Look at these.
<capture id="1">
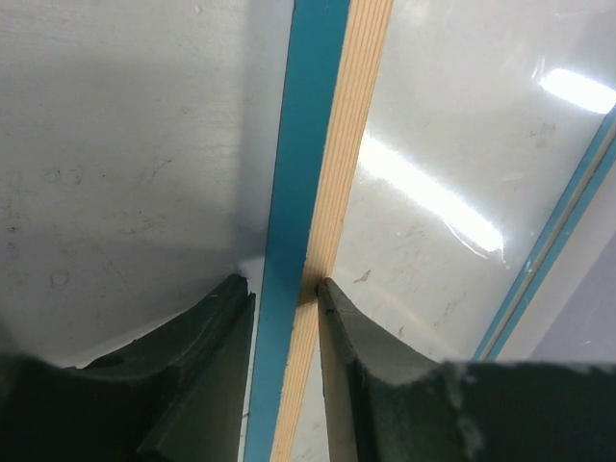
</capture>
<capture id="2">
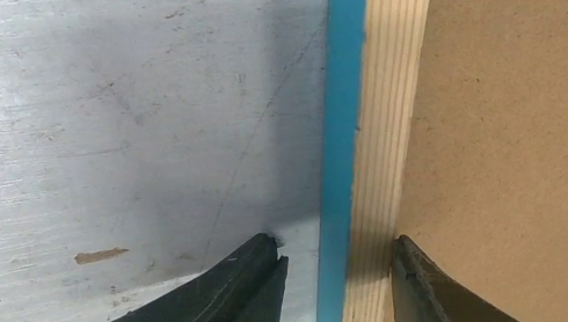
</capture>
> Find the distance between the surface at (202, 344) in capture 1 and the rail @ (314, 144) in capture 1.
approximately 67 mm
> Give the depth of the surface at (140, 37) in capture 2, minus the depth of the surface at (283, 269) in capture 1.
-37 mm
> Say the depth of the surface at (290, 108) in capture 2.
approximately 130 mm
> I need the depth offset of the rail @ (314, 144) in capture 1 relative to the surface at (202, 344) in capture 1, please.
approximately 40 mm
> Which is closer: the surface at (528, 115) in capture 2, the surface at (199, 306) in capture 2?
the surface at (199, 306) in capture 2
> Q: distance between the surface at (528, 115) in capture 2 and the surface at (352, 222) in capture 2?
approximately 64 mm
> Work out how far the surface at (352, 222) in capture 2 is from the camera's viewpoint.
approximately 136 mm
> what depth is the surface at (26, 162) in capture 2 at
approximately 119 mm
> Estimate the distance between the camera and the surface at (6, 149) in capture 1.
approximately 83 mm
